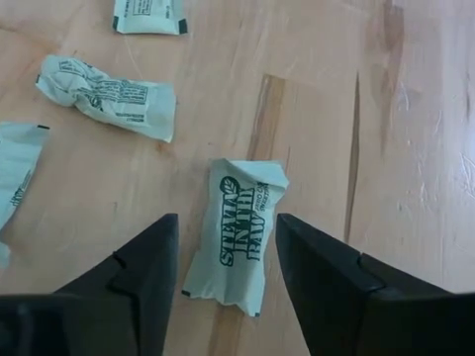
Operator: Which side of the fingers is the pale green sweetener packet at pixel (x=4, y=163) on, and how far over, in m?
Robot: 0.078 m to the left, approximately.
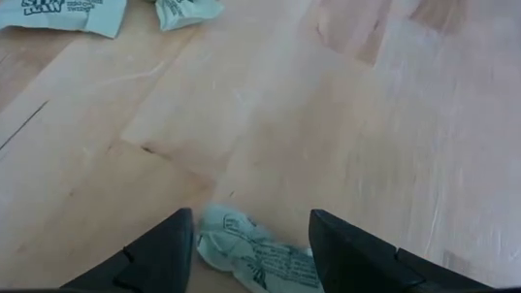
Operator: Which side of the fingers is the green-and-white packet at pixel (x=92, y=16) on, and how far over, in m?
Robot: 0.071 m to the left, approximately.
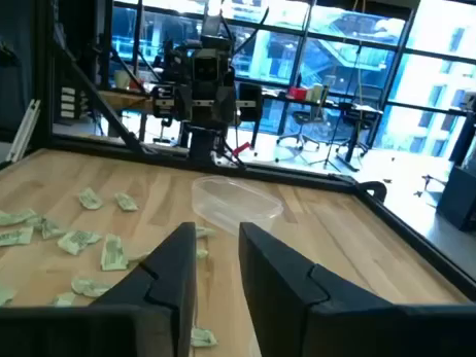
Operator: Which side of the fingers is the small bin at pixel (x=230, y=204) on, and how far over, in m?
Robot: 0.050 m to the right, approximately.
